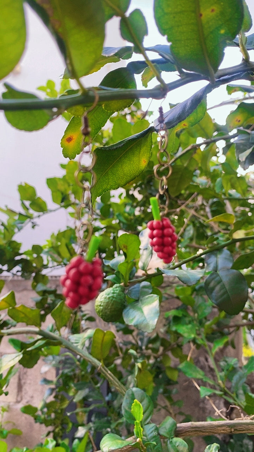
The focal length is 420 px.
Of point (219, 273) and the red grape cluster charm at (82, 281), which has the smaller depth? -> the red grape cluster charm at (82, 281)
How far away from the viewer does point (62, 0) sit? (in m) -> ~0.146 metres
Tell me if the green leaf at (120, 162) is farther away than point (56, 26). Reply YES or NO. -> YES
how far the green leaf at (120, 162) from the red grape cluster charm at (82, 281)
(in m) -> ~0.079 metres
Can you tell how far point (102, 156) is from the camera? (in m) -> ~0.213 metres
